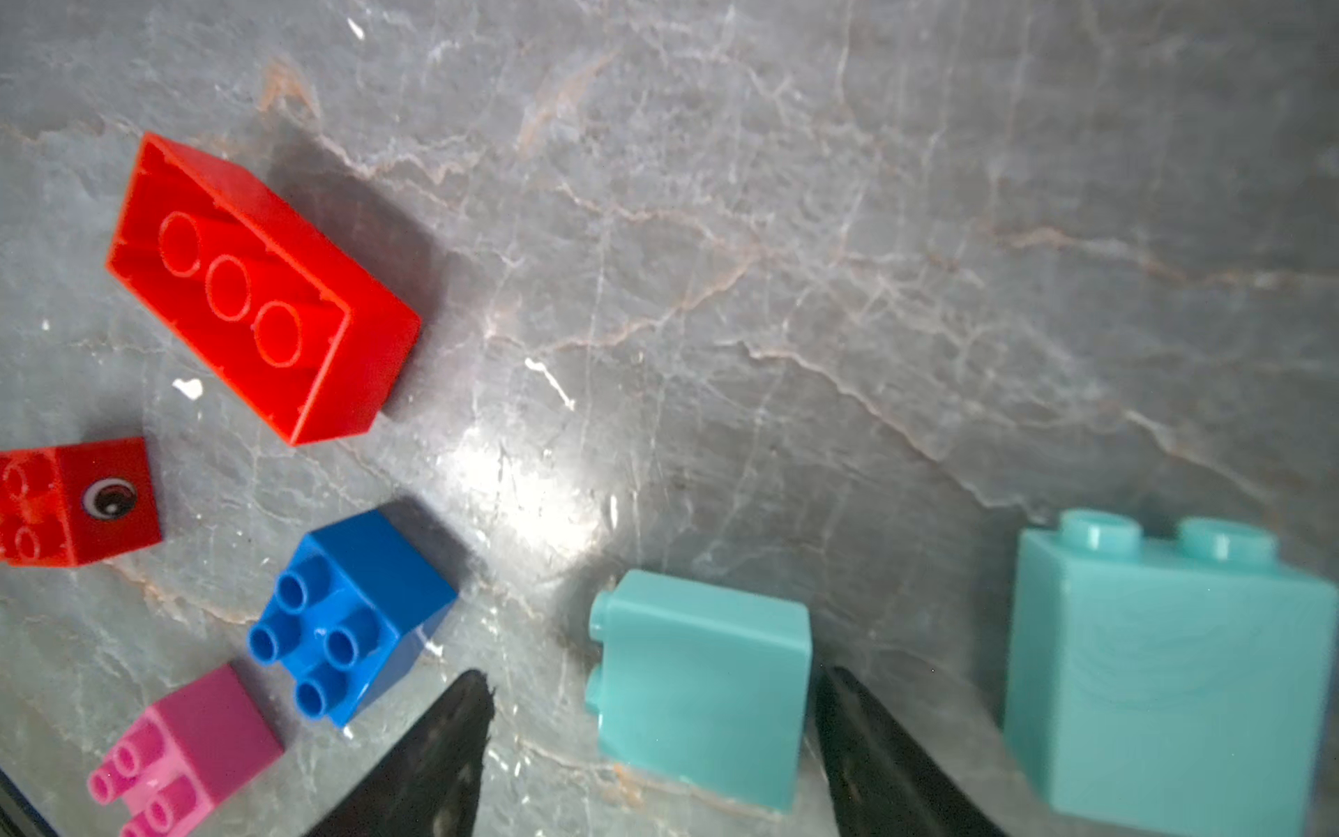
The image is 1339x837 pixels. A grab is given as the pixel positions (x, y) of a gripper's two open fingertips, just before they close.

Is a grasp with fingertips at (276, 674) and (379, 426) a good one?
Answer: No

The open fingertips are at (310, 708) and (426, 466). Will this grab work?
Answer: Yes

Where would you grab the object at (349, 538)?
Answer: [[300, 527], [446, 688]]

